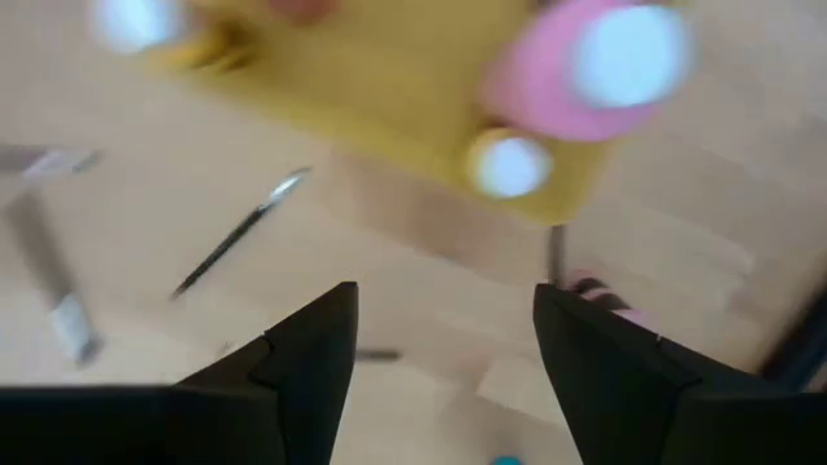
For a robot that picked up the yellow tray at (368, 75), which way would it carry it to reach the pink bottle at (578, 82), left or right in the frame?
right

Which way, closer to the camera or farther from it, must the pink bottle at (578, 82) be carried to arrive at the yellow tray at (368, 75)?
farther

